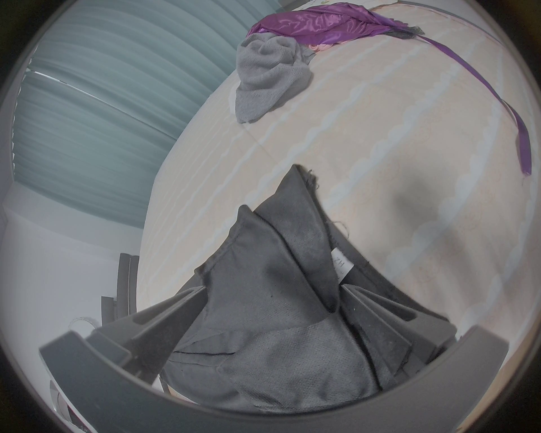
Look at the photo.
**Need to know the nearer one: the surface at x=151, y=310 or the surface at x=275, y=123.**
The surface at x=151, y=310

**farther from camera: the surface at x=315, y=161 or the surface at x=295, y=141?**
The surface at x=295, y=141

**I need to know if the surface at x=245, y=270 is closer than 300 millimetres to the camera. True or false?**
True

